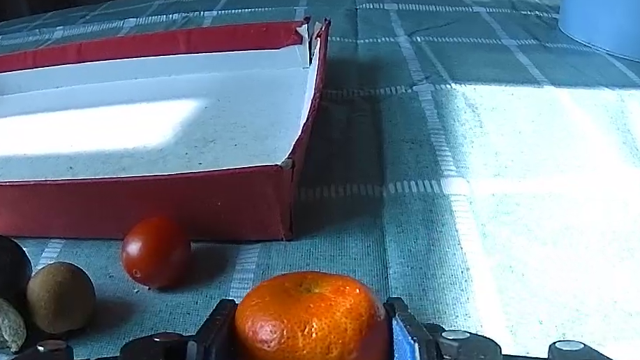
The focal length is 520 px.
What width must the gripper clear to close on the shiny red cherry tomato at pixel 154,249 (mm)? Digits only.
26
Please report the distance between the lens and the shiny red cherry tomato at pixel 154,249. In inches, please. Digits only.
7
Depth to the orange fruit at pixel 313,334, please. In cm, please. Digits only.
11
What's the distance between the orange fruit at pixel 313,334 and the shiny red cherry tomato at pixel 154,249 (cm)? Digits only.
9
